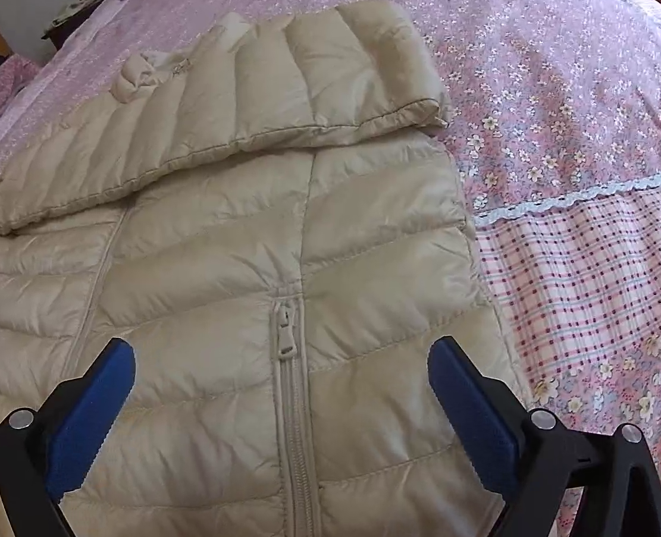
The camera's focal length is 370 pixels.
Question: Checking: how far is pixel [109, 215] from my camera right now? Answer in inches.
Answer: 8.9 inches

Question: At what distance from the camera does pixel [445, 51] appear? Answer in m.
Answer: 0.268 meters

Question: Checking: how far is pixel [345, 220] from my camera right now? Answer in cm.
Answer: 17.3 centimeters

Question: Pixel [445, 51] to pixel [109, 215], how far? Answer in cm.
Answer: 30.4 centimeters

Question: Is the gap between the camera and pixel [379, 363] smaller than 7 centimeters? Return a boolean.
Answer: false

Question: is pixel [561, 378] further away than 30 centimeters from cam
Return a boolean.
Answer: false

